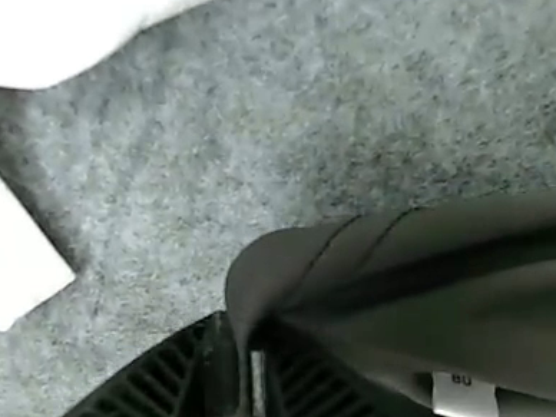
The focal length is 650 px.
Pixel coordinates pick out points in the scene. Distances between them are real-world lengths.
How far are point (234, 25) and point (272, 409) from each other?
0.07 meters

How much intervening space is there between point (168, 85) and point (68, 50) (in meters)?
0.03

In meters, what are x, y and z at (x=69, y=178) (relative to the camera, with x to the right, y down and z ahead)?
(-0.046, -0.007, 0.143)

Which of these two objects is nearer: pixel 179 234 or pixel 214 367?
pixel 214 367

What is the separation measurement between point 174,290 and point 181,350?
4.0 centimetres

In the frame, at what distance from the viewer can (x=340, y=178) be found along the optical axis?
14.4cm

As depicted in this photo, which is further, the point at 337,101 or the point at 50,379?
the point at 50,379

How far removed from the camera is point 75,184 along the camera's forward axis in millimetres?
143

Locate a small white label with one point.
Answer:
(463, 400)

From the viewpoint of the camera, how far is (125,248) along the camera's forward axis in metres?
0.15

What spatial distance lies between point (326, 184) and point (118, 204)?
47 millimetres

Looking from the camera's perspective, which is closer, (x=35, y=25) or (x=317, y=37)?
(x=35, y=25)

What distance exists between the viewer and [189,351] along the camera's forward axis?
118mm

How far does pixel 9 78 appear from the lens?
4.51 inches

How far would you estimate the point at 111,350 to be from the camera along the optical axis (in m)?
0.16

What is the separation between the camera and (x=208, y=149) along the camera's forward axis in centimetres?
14.0

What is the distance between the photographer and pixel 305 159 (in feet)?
0.47

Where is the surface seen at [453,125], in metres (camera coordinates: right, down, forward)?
(0.037, -0.018, 0.140)
